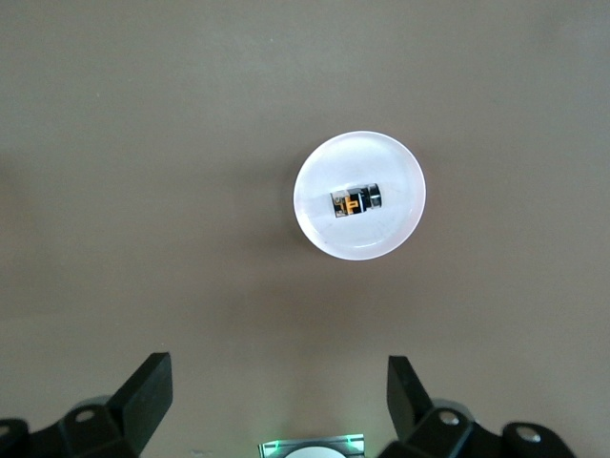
**Question:** Compute the up-down displacement of the white plate located at x=360, y=157 from the gripper's pointing axis in the gripper's own frame. In centimetres, please. Roughly is fine.
**Answer:** 12 up

**Question:** How far ahead of your fingertips is the white plate located at x=360, y=157, counting only the way the gripper faces? In centimetres, please. Roughly is fine.
**Answer:** 36

**Question:** How much do the fingers need to go left or right to get in line with the white plate located at x=360, y=157? In centimetres, please. Roughly is fine.
**Answer:** 9 right

